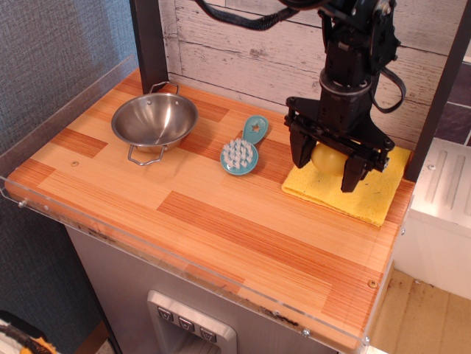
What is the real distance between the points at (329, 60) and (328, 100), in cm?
3.6
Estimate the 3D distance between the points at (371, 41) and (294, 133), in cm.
12.4
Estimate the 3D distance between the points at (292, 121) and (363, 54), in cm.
10.9
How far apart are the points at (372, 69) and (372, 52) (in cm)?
1.8
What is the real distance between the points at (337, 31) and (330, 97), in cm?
5.0
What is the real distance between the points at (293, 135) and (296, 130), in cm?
0.8
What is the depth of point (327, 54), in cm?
33.4
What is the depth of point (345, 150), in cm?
39.1
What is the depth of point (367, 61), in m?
0.326
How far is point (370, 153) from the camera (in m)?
0.373
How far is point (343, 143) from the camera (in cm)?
39.1
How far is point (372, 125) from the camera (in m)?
0.379
